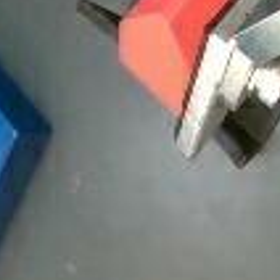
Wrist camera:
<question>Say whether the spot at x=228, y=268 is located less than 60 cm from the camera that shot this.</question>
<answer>Yes</answer>
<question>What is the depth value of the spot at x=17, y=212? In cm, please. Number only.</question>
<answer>36.8</answer>
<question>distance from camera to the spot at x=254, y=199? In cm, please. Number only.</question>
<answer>29.5</answer>
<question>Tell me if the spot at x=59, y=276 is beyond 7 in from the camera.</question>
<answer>Yes</answer>
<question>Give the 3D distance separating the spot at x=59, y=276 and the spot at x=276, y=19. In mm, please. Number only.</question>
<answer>293</answer>
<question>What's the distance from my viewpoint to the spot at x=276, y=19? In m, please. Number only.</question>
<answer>0.101</answer>
